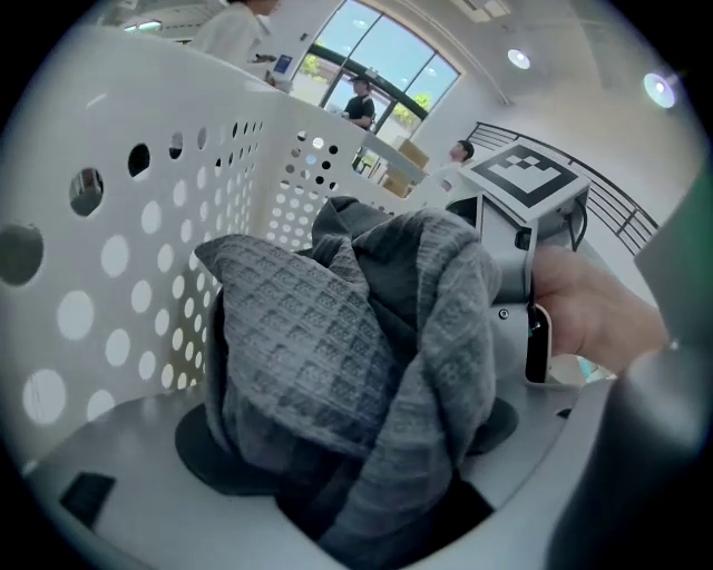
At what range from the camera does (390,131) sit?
3.562 m

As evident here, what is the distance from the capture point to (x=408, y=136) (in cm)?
361.6
